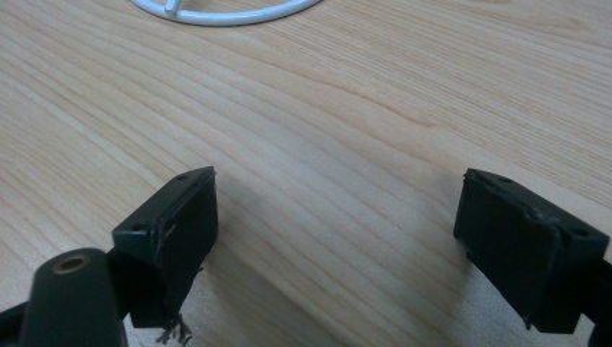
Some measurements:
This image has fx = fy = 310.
How far apart are pixel 436,116 and pixel 451,94 in real space, point to point (cm)? Answer: approx 1.5 cm
Please compare pixel 289,252 and pixel 199,38 and say which is nearer to the camera. Answer: Pixel 289,252 is closer to the camera.
Report the depth value at pixel 436,116. Answer in cm. Answer: About 12.7 cm from the camera.
Distance from camera to pixel 495,57 minus distance to pixel 290,269: what is it (cm)? Answer: My estimate is 5.0 cm.
Looking at this photo, would you say pixel 328,291 is nearer to the camera than pixel 451,94? Answer: Yes.
